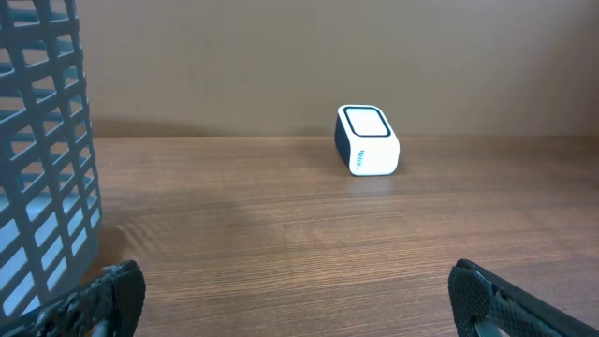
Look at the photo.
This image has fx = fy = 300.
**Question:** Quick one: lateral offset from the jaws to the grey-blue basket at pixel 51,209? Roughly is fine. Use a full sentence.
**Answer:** Measured sideways from the fingers, the position of the grey-blue basket at pixel 51,209 is 18 cm left.

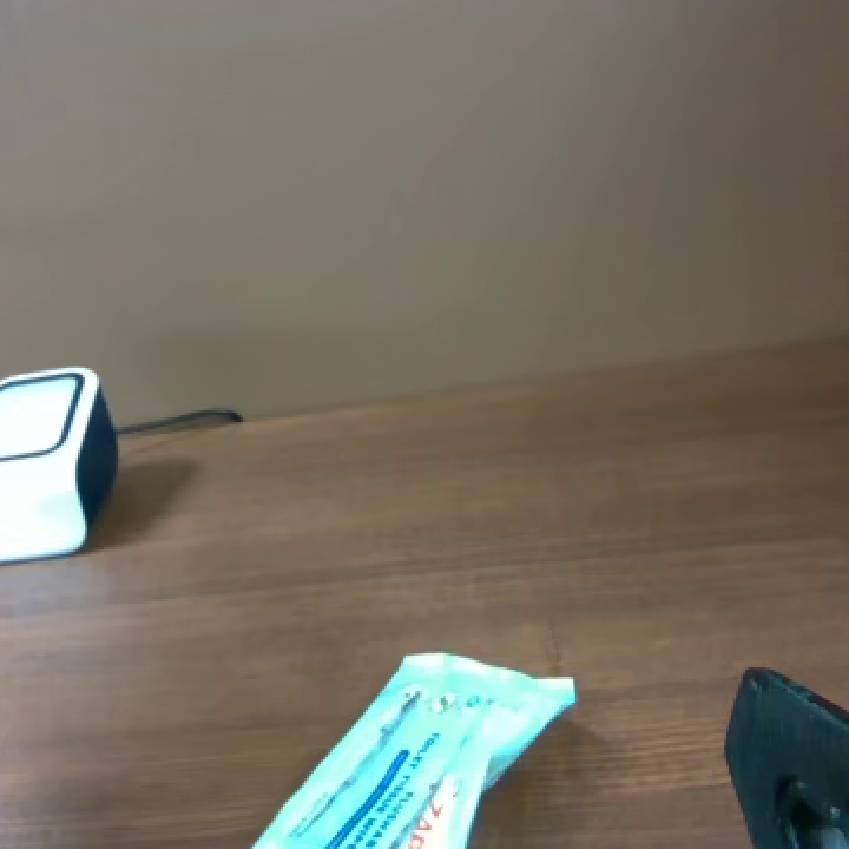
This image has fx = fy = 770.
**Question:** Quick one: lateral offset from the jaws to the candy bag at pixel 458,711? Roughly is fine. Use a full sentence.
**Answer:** Measured sideways from the fingers, the position of the candy bag at pixel 458,711 is 4 cm right.

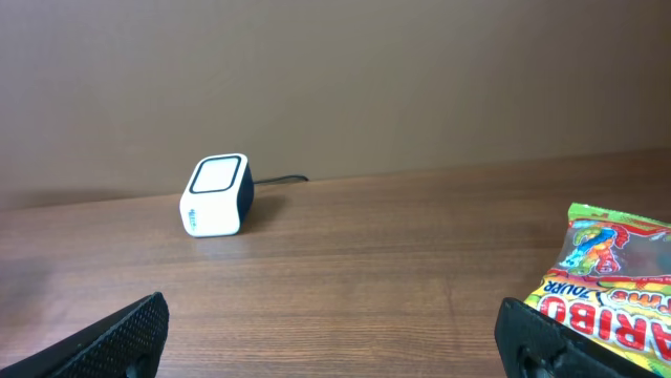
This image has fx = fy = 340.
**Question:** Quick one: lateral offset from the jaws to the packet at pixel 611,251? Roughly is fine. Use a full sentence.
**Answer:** Measured sideways from the fingers, the position of the packet at pixel 611,251 is 24 cm right.

